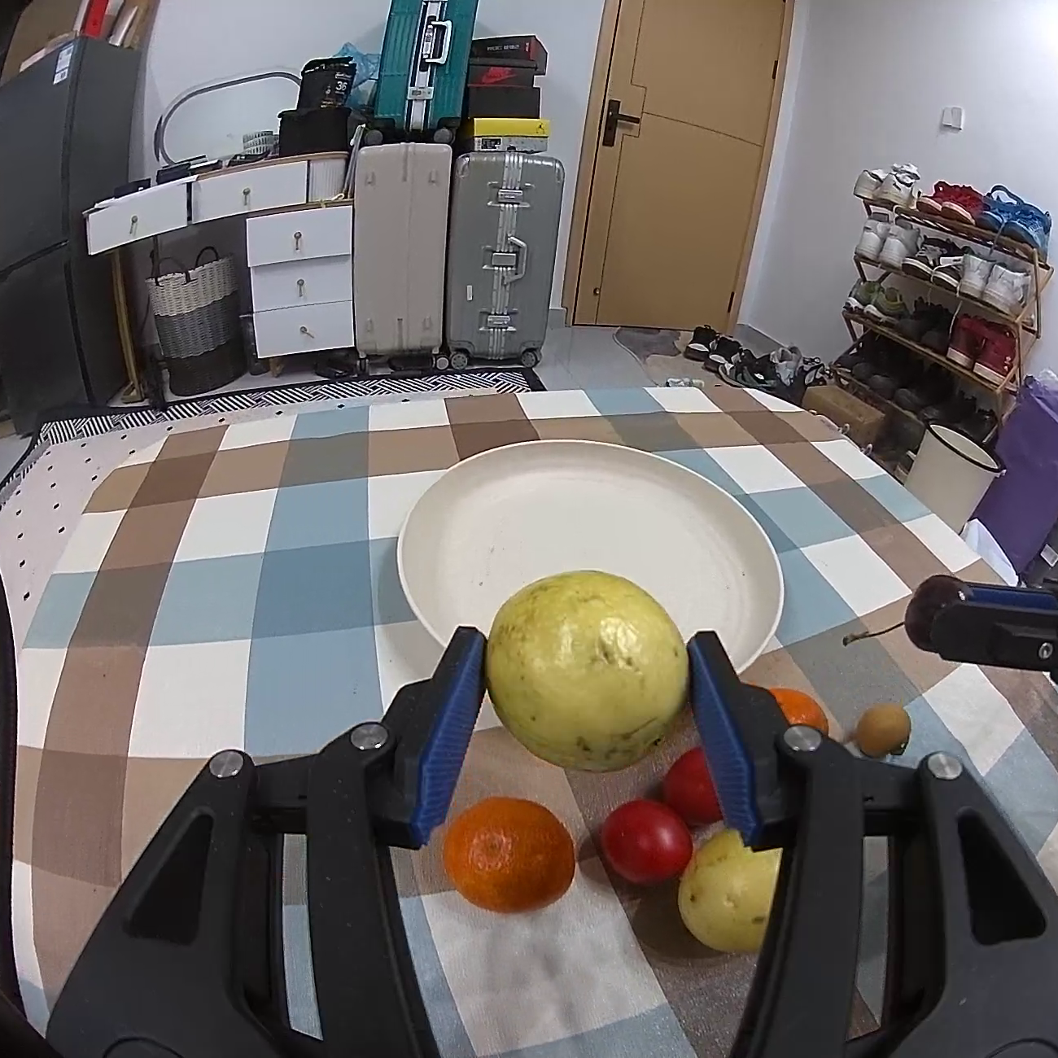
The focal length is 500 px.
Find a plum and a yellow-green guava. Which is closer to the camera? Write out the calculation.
Plum: pixel (926, 611), depth ≈ 13.4 cm
Yellow-green guava: pixel (588, 672), depth ≈ 9.8 cm
Depths: 9.8 < 13.4
Answer: yellow-green guava
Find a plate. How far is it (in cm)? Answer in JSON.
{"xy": [592, 522], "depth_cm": 30.1}
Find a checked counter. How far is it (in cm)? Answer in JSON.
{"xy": [218, 587], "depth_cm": 21.8}
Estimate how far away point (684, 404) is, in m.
0.479
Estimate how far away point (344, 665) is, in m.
0.201
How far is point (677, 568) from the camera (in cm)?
28.0
